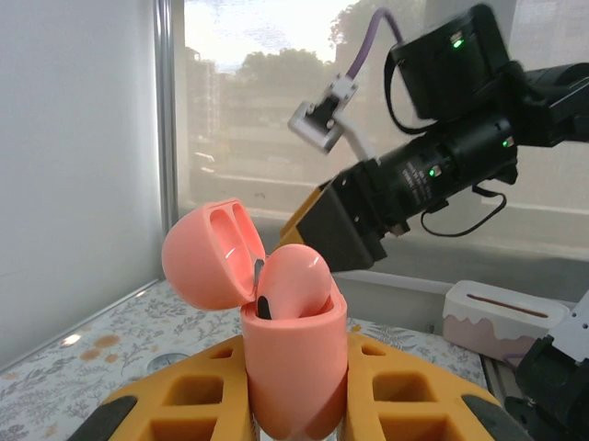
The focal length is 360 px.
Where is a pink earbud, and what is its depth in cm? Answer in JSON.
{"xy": [295, 276], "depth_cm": 6.9}
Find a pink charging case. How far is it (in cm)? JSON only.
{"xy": [297, 354], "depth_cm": 6.3}
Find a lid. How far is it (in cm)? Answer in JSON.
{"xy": [212, 250], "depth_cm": 6.3}
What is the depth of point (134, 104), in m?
0.805
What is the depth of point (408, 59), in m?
0.252
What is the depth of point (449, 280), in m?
0.796
